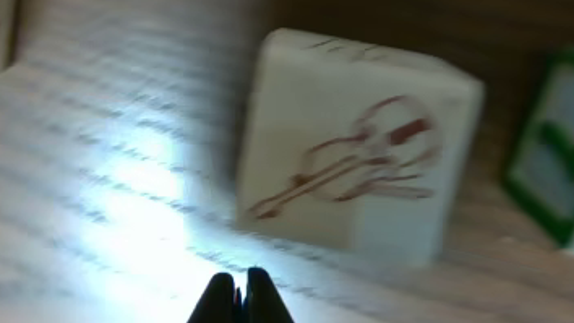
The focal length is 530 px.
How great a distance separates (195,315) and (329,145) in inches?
1.23

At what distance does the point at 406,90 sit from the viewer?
0.07 meters

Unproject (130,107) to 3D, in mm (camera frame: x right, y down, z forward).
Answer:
(-33, -11, 108)

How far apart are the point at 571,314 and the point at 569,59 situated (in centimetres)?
5.5

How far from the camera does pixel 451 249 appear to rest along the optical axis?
115mm

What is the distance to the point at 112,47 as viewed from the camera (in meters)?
0.10

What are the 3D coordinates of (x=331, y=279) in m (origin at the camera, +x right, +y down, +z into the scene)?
(0.009, 0.026, 0.118)

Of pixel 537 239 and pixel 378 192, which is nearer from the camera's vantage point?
pixel 378 192

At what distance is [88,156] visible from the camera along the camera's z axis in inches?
4.39

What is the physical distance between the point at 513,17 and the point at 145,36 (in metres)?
0.07

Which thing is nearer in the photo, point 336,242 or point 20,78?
point 336,242

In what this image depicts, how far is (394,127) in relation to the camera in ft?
0.25

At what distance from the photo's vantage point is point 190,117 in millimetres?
108

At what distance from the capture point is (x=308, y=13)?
0.10m

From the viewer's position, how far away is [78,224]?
117mm

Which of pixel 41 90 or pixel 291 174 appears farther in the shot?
pixel 41 90

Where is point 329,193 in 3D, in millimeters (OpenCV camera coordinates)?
(6, 5, 80)

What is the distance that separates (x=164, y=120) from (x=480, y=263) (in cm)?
7.2

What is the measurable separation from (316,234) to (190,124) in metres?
0.04

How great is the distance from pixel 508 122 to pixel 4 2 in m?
0.10

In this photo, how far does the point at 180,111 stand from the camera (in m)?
0.11
